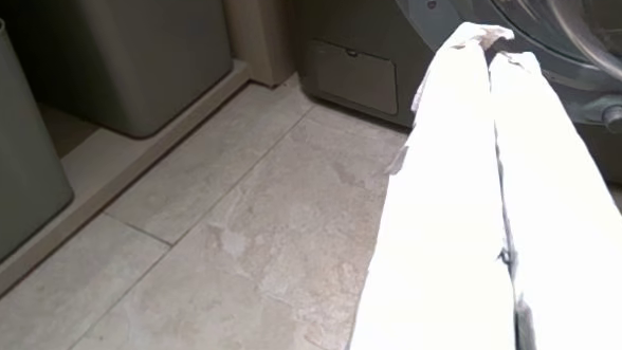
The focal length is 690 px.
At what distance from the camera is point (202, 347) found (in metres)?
0.957

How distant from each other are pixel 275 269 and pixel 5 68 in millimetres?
450

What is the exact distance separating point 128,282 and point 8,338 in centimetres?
16.0

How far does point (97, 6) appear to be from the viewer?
1051 mm

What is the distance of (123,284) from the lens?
3.493 feet

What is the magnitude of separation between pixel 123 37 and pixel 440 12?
64.3 centimetres

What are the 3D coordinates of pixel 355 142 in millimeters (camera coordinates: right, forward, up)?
(78, 1194, 59)

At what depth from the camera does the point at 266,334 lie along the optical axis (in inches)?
37.76

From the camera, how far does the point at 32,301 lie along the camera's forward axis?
1072mm

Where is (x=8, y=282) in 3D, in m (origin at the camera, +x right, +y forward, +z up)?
(-0.422, 1.077, -0.148)

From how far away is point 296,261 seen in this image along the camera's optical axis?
1.037 metres

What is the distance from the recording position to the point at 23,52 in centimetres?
124.8

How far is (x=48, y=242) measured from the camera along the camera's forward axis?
1.109m

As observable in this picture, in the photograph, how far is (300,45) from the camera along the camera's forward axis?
3.998 feet

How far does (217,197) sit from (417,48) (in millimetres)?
401

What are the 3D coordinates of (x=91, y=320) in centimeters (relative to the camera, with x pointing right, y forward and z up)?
(-29.5, 102.7, -19.5)
